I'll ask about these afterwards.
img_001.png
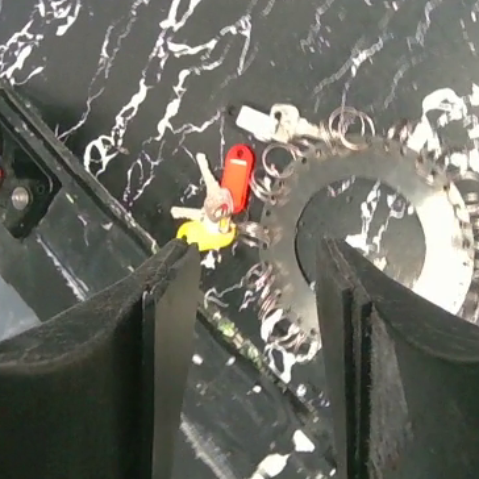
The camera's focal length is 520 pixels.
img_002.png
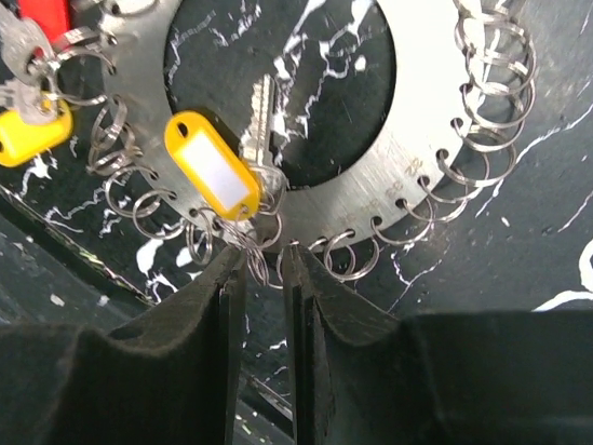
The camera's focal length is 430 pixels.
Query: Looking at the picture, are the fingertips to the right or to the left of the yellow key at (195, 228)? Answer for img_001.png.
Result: Right.
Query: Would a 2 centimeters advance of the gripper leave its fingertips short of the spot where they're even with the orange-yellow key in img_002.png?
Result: Yes.
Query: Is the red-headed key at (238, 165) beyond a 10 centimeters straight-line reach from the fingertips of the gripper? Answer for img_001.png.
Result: Yes.
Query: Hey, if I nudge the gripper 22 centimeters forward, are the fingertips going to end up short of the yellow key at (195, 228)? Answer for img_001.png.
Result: No.
